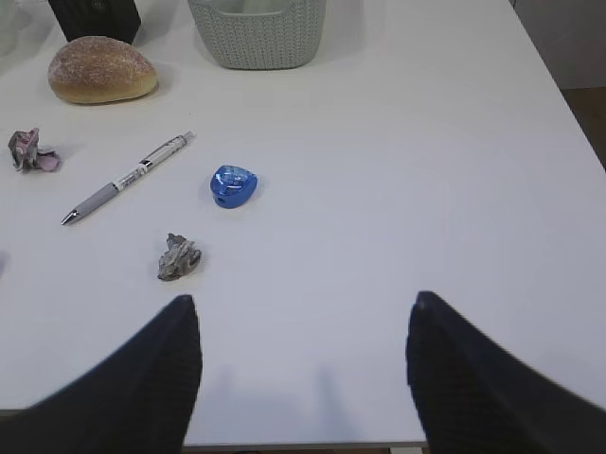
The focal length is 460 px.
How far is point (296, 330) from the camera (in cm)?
34.4
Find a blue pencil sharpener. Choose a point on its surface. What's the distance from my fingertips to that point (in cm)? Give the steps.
Where the fingertips would meet: at (300, 306), depth ≈ 12.1 cm
Blue pencil sharpener: at (232, 183), depth ≈ 41.4 cm
Ahead = object depth - fingertip depth = 41.4 - 12.1 = 29.3 cm
Right of the fingertips ≈ -6.3 cm
Down from the fingertips ≈ -4.8 cm
Straight-line distance = √(ahead² + right² + down²) = √(29.3² + (-6.3)² + (-4.8)²) = 30.4 cm
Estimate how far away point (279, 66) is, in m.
0.54
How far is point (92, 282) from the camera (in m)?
0.38
